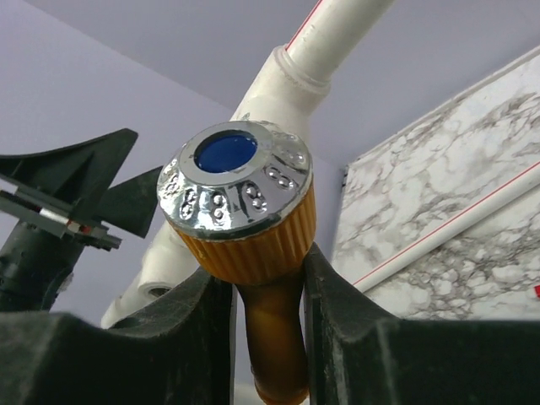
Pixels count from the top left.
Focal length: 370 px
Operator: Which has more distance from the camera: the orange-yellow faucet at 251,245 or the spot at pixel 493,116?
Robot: spot at pixel 493,116
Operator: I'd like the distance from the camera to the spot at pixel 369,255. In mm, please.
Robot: 683
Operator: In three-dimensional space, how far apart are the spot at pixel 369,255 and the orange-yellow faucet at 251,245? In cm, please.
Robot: 63.4
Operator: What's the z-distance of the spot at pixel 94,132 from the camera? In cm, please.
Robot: 70.9
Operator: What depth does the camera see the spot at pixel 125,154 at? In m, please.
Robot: 0.298
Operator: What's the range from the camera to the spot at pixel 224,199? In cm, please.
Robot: 8.2
